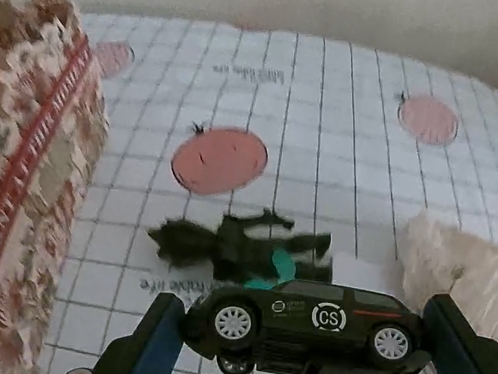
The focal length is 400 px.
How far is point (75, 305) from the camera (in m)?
0.204
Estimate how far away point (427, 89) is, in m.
0.393
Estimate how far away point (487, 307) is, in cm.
19.3
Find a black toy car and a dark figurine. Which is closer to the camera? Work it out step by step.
Black toy car: at (361, 339), depth ≈ 10.2 cm
Dark figurine: at (239, 258), depth ≈ 21.9 cm
Depths: 10.2 < 21.9
Closer to the camera: black toy car
